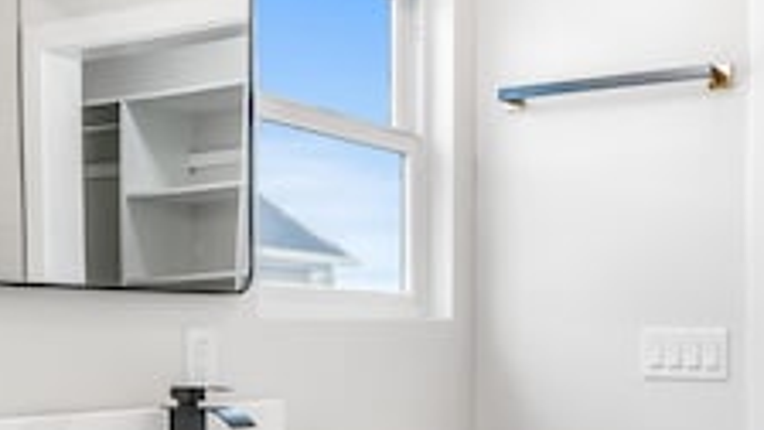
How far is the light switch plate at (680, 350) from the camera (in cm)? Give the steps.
Edges: (639, 352), (730, 354)
True size ≈ 21.6 cm
Apparent size = √((730 − 639)² + (354 − 352)²) = 91 px
Focal length ≈ 1160 px
Depth = focal length × true size ÷ apparent size = 1160 × 21.6 ÷ 91 = 275.3 cm
